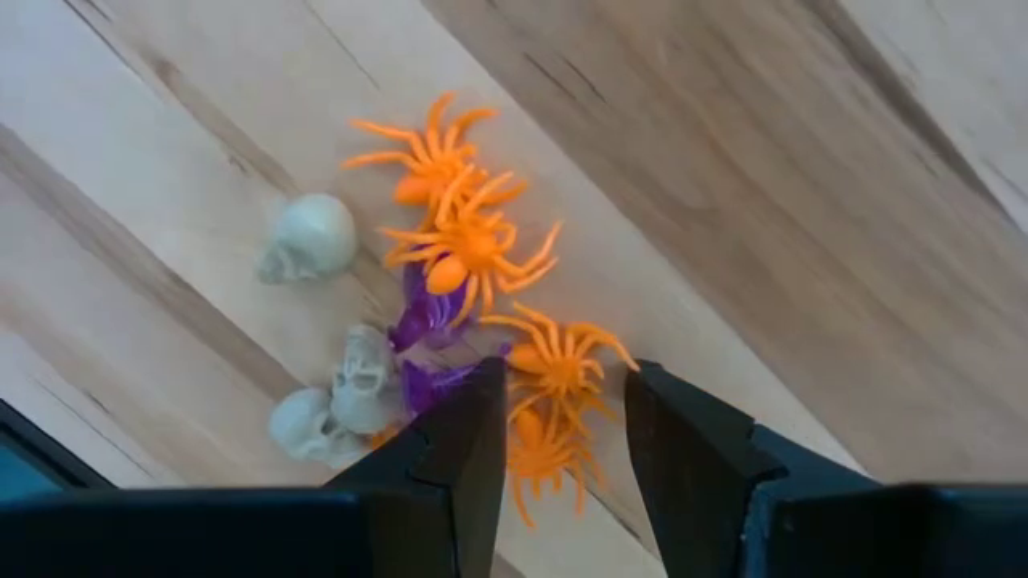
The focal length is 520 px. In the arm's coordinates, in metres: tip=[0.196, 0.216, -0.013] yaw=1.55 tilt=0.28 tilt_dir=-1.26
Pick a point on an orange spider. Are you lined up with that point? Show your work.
Orange spider: pixel (461, 249)
Going straight down, the gripper lands at: (574, 377)
Offset right in the image ≈ -0.023 m
Offset up in the image ≈ 0.029 m
Image right, in the arm's axes = (cos(yaw), sin(yaw)) = (cos(1.55), sin(1.55)) = (0.021, 1.000)
Image up, in the arm's axes = (-sin(yaw), cos(yaw)) = (-1.000, 0.021)
Move = offset right × image right + offset up × image up = -0.023 × (0.021, 1.000) + 0.029 × (-1.000, 0.021) = (-0.029, -0.022) m
Goal = tip + move = (0.196, 0.216) + (-0.029, -0.022) = (0.167, 0.194) m
Distance to move = √((-0.029)² + (-0.022)²) = 0.036 m
Lined up (within 0.02 m)? 0.036 ≥ 0.02, so no
